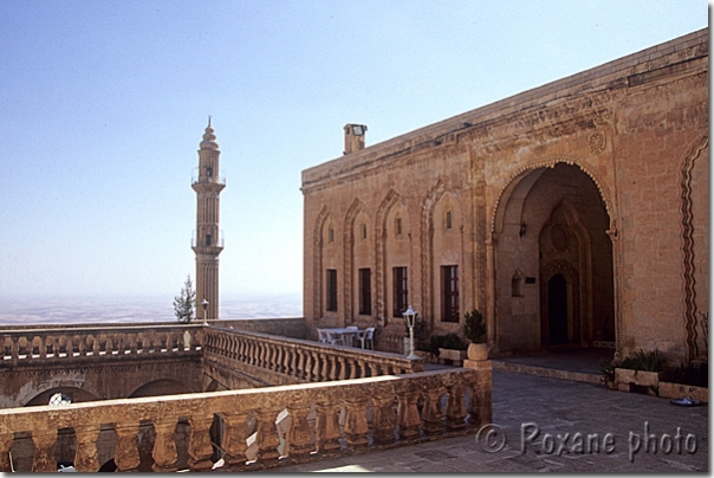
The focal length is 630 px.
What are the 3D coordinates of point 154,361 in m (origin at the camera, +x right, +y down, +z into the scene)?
(-4.80, 2.90, 14.84)

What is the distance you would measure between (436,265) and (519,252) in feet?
7.36

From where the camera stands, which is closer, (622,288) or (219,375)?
(622,288)

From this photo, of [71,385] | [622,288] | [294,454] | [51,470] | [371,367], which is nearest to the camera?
[51,470]

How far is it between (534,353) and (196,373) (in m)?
8.22

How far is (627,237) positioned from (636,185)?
3.08 feet

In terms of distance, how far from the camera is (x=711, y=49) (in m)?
6.41

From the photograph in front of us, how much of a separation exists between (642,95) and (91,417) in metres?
10.3

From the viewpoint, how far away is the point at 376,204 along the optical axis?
18.8 meters

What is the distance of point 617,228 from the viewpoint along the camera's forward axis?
11.5 metres

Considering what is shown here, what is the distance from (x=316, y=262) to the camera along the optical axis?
22.2 meters

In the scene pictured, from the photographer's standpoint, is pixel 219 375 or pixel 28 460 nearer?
pixel 28 460

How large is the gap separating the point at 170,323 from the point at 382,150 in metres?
7.77

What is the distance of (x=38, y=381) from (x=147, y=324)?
284 cm

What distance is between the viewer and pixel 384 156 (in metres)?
18.3

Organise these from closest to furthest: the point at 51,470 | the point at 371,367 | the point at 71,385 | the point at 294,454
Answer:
the point at 51,470
the point at 294,454
the point at 371,367
the point at 71,385

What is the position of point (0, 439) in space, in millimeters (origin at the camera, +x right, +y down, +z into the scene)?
(-2532, 1423, 4453)

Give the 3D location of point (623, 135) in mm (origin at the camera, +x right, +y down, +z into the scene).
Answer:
(4861, -1886, 11430)

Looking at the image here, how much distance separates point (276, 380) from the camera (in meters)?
11.2

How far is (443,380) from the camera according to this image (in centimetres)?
662

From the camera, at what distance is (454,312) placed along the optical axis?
52.7 feet

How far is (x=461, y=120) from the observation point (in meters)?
15.6

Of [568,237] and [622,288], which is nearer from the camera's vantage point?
[622,288]
